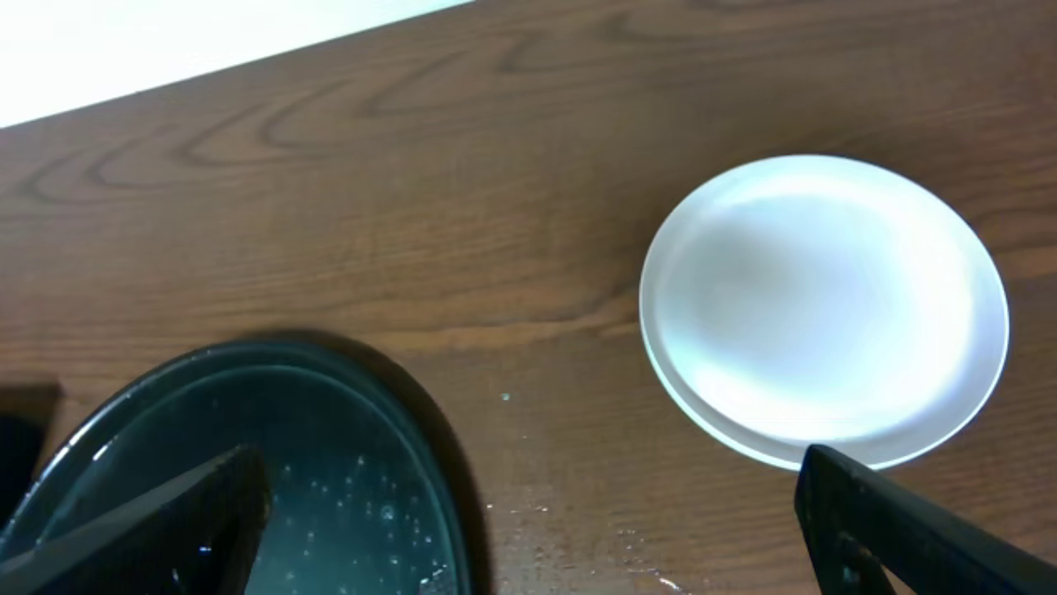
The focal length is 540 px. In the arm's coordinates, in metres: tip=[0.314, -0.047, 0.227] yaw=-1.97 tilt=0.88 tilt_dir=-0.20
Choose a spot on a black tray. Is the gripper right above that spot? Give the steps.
Black tray: at (298, 357)
Spot straight below the gripper: (624, 525)
Offset right in the picture ≈ -0.220 m
Offset up in the picture ≈ 0.109 m
Picture right, in the arm's axes = (cos(yaw), sin(yaw)) = (cos(-1.97), sin(-1.97)) = (-0.389, -0.921)
Picture up, in the arm's axes = (-sin(yaw), cos(yaw)) = (0.921, -0.389)
Move = offset right * picture right + offset up * picture up = -0.220 * (-0.389, -0.921) + 0.109 * (0.921, -0.389) = (0.186, 0.160) m
Goal = tip + move = (0.314, -0.047) + (0.186, 0.160) = (0.500, 0.113) m
Distance to move = sqrt(0.186^2 + 0.160^2) = 0.245 m
Lined up (within 0.02 m)? 0.245 >= 0.02, so no
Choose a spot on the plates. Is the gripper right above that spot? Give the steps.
Plates: at (826, 306)
Spot straight below the gripper: (624, 525)
Offset right in the picture ≈ 0.129 m
Offset up in the picture ≈ 0.119 m
Picture right, in the arm's axes = (cos(yaw), sin(yaw)) = (cos(-1.97), sin(-1.97)) = (-0.389, -0.921)
Picture up, in the arm's axes = (-sin(yaw), cos(yaw)) = (0.921, -0.389)
Move = offset right * picture right + offset up * picture up = 0.129 * (-0.389, -0.921) + 0.119 * (0.921, -0.389) = (0.059, -0.165) m
Goal = tip + move = (0.314, -0.047) + (0.059, -0.165) = (0.373, -0.212) m
Distance to move = sqrt(0.059^2 + (-0.165)^2) = 0.175 m
Lined up (within 0.02 m)? 0.175 >= 0.02, so no
